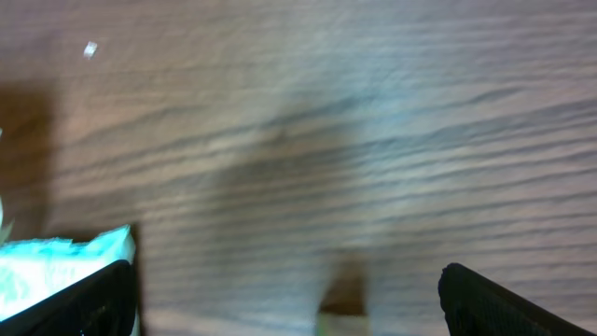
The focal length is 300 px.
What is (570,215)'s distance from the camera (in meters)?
0.150

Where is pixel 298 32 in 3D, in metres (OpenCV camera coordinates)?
(0.001, -0.071, 0.160)

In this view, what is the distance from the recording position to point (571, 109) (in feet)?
0.485

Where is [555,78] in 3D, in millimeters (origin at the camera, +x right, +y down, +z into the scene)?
(128, -43, 148)

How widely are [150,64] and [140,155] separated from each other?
0.052m

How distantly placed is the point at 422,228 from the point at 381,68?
8.6cm

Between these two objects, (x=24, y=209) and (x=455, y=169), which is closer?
(x=455, y=169)

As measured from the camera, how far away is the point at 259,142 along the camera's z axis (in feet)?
0.542

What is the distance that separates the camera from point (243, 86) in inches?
6.47

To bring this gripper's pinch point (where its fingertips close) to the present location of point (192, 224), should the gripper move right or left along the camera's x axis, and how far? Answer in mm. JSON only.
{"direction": "left", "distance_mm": 59}

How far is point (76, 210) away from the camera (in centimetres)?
17.9

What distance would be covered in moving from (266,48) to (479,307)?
146 millimetres

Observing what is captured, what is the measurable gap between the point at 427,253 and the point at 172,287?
145 millimetres

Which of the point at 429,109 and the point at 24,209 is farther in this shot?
the point at 24,209

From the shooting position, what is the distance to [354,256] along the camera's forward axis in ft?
0.537

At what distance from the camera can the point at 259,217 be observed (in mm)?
168

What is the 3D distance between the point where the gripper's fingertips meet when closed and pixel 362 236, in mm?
77

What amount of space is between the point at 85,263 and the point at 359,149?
15.0 centimetres

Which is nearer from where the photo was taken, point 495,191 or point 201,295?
point 495,191

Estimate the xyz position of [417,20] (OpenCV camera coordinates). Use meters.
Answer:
(0.062, -0.075, 0.153)

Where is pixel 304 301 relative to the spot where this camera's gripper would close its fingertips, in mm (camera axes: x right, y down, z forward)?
(5, 40, 73)

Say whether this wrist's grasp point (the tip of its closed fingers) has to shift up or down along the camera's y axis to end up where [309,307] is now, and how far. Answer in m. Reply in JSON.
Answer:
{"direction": "down", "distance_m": 0.044}

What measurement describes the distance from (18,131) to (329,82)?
188mm

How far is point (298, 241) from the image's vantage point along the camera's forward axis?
166mm

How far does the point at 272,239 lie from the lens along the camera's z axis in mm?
168
